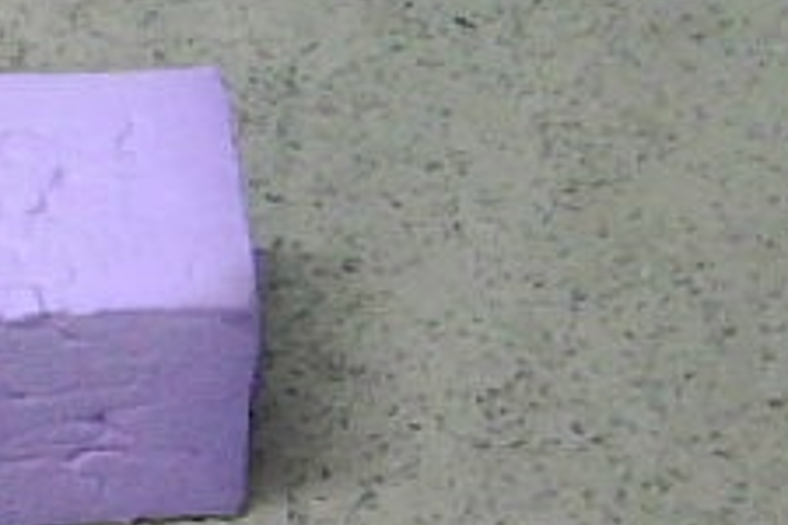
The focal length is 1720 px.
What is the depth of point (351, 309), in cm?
35.3
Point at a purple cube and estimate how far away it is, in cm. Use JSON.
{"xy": [75, 232], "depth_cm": 28.4}
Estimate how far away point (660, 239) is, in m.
0.368
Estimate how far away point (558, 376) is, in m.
0.342
